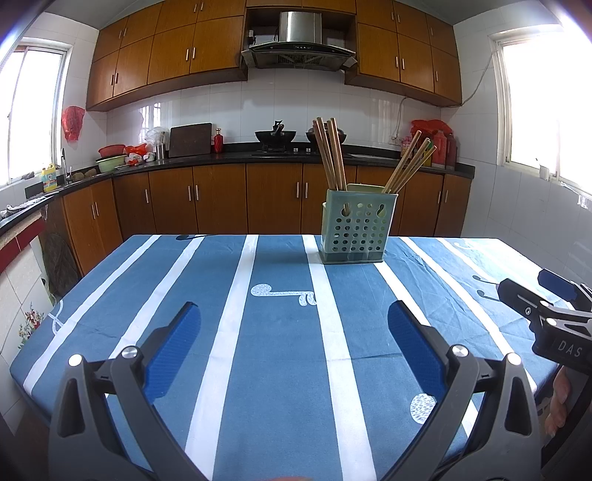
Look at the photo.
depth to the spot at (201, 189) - 1496 mm
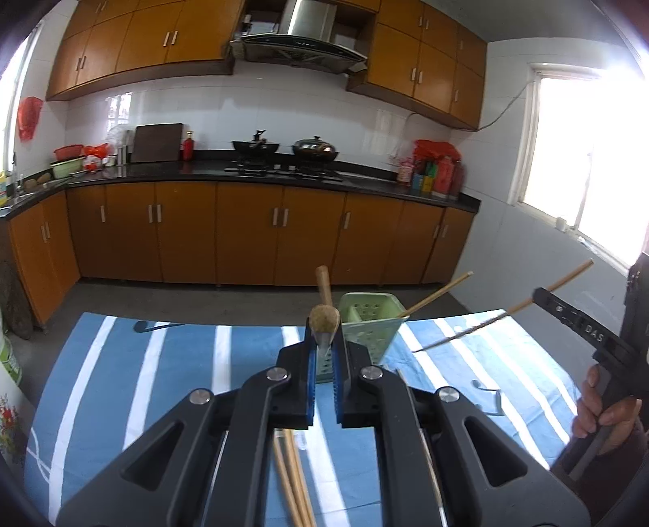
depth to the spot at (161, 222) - 1254 mm
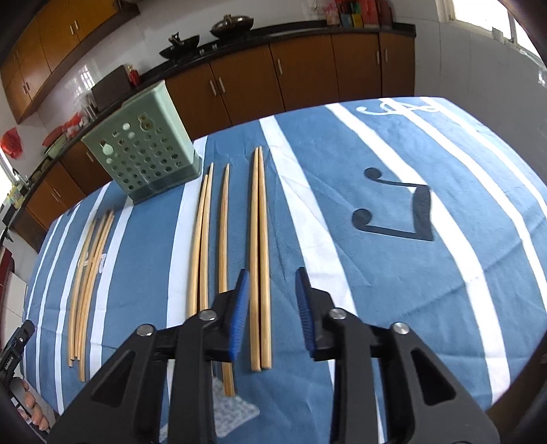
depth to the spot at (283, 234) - 197 mm
